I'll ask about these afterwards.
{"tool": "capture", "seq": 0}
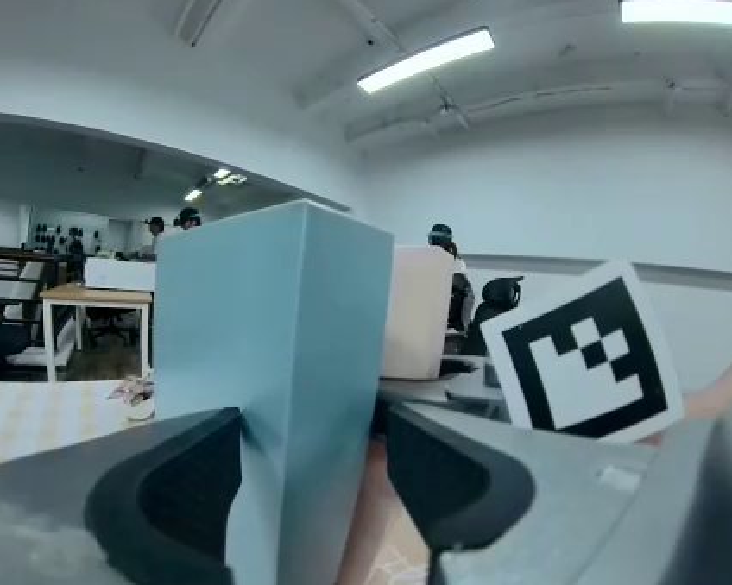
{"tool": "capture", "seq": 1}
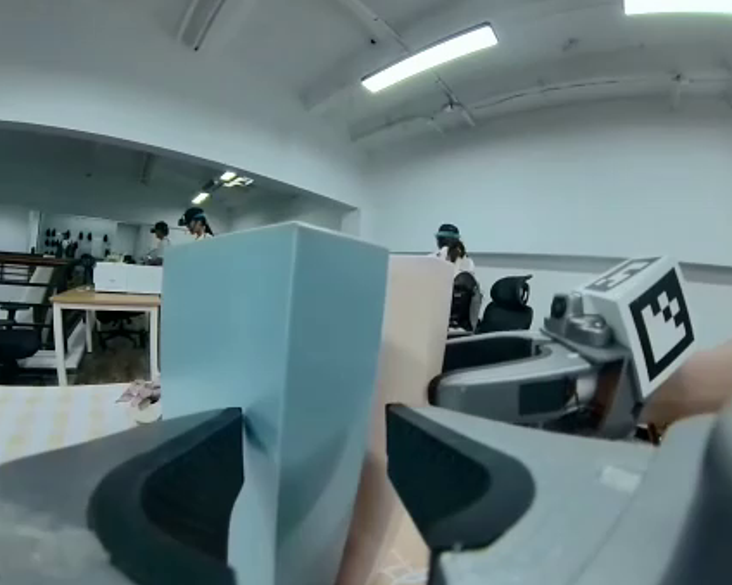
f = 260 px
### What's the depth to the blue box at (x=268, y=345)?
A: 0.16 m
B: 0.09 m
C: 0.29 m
B: 0.09 m

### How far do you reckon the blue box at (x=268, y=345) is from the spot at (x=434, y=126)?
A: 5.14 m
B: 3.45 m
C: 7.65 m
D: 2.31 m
B: 3.45 m

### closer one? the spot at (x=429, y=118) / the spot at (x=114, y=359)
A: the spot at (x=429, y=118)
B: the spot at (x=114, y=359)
B: the spot at (x=114, y=359)

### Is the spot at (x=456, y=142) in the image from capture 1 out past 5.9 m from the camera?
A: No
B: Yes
A: No

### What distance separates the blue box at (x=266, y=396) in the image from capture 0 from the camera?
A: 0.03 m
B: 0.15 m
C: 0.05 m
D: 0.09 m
D: 0.09 m

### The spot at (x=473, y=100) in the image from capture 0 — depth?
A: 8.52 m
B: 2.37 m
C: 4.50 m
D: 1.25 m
B: 2.37 m

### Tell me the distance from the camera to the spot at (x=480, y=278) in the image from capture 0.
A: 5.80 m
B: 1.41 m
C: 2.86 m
C: 2.86 m

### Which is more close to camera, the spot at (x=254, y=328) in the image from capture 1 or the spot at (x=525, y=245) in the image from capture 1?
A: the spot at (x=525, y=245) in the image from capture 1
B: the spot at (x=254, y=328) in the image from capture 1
B: the spot at (x=254, y=328) in the image from capture 1

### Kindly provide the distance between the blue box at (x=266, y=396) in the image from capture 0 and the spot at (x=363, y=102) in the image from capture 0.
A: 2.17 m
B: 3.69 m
B: 3.69 m

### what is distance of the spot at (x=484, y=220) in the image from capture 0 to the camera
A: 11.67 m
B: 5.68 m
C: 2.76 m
C: 2.76 m

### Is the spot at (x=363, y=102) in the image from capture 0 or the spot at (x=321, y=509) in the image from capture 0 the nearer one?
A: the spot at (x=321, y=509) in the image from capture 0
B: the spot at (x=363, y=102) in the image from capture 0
A: the spot at (x=321, y=509) in the image from capture 0

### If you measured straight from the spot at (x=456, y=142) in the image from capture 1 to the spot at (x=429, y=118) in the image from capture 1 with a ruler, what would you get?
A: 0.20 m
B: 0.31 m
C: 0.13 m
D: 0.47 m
D: 0.47 m

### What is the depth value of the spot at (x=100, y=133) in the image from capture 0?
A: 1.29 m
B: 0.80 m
A: 1.29 m

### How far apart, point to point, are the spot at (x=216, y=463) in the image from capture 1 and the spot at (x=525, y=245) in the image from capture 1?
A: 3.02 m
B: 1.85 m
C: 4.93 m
A: 3.02 m

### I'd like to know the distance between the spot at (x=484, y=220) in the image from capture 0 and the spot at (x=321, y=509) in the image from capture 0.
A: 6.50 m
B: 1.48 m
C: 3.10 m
C: 3.10 m

